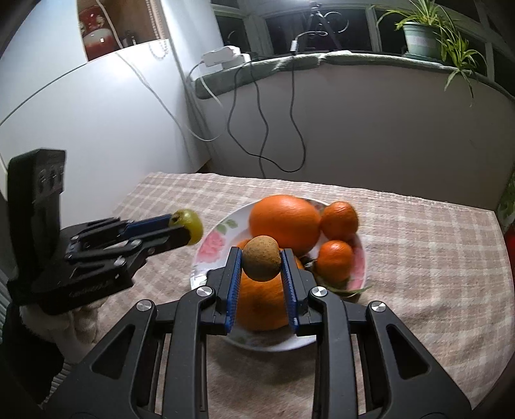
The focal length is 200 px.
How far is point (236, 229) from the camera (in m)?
0.24
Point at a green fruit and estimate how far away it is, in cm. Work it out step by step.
Pixel: (186, 219)
Endpoints: (175, 212), (201, 238)
Size in the image = √((201 − 175)² + (238 − 212)²) = 37 px
Real size ≈ 3.3 cm
Depth = focal length × real size / size in the image = 200 × 3.3 / 37 = 17.8 cm
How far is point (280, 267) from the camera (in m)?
0.11
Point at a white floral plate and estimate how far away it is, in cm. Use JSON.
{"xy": [231, 230], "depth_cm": 24.1}
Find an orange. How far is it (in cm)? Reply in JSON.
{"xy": [288, 219], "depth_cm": 17.7}
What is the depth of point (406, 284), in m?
0.15
